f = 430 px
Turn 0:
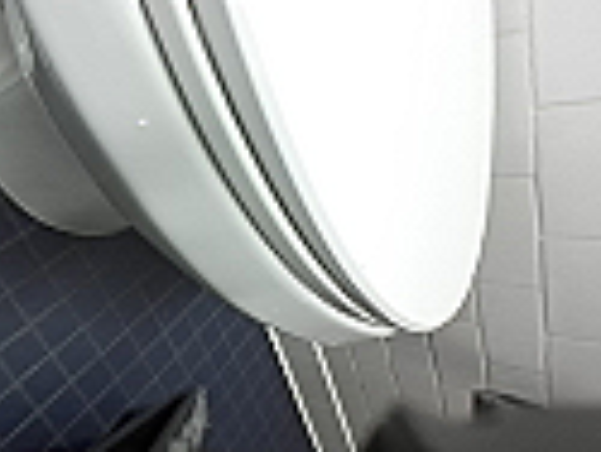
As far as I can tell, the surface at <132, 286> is 65.0 cm from the camera.
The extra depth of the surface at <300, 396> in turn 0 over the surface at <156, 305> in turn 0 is 28.7 cm.
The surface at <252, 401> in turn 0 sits 87.4 cm from the camera.
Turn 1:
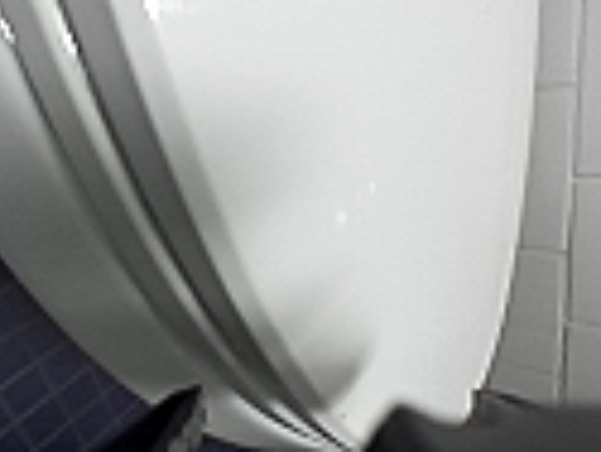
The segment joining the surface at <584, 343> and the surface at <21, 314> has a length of 63.0 cm.
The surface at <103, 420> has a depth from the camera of 58.5 cm.
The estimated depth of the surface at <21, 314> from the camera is 48.8 cm.
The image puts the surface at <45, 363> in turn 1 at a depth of 51.6 cm.
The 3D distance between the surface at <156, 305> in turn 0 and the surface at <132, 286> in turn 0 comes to 5.8 cm.
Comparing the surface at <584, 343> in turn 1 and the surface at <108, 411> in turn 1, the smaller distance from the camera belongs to the surface at <584, 343> in turn 1.
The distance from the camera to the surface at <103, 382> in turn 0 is 60.5 cm.
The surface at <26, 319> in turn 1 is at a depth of 49.2 cm.
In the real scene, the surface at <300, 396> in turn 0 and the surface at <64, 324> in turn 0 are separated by 58.4 cm, point to point.
